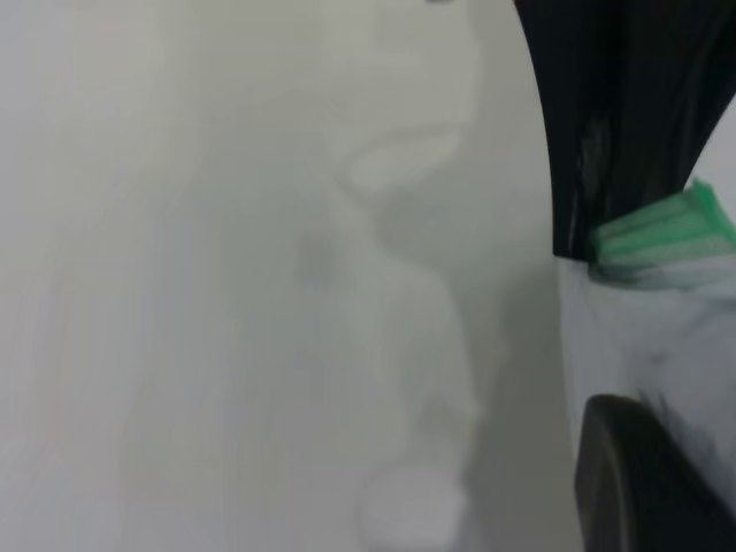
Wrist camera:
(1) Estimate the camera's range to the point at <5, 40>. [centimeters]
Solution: I'd say 34.7cm.
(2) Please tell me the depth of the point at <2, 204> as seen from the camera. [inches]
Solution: The point at <2, 204> sits about 12.5in away.
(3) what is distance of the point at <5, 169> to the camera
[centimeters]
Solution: About 32.2cm.
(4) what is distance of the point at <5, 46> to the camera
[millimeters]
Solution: 346mm.
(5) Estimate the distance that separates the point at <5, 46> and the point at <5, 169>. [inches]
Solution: Just about 2.7in.
